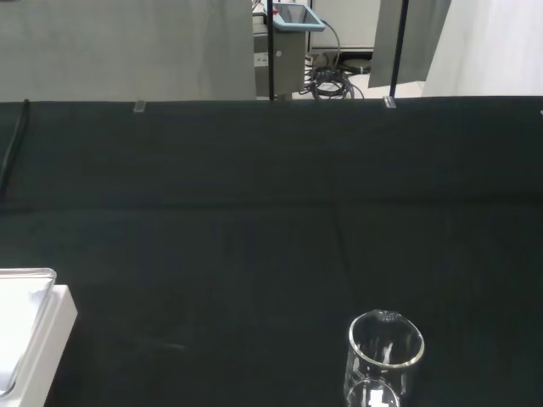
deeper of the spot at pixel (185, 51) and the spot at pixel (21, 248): spot at pixel (185, 51)
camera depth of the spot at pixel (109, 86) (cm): 164
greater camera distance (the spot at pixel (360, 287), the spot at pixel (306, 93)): spot at pixel (306, 93)
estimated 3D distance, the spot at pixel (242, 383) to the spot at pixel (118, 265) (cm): 24
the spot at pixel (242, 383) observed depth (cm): 55
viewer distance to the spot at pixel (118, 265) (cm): 68
